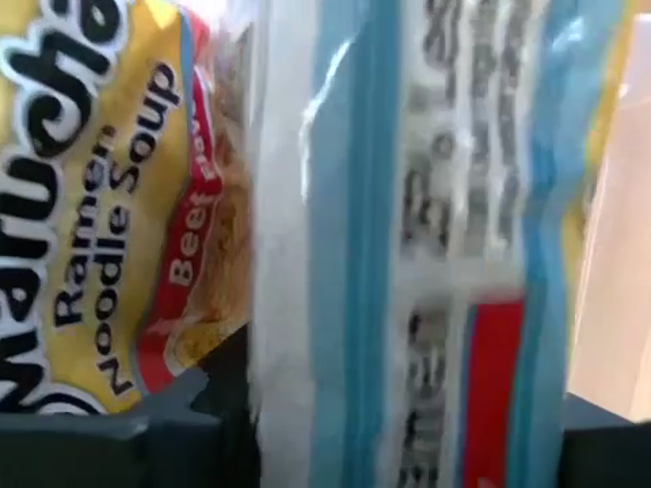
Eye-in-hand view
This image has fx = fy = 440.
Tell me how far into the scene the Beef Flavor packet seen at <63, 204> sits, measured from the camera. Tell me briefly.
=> About 7.0 cm.
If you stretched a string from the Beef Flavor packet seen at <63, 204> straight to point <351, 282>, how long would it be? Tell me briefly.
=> The distance is about 5.0 cm.
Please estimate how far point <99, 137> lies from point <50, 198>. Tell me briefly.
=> Somewhere around 1.4 cm.
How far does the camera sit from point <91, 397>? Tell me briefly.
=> I'd estimate 7.9 cm.
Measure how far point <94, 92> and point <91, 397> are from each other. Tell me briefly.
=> Just about 5.5 cm.
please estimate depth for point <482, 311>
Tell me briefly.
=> It's 5.8 cm away.
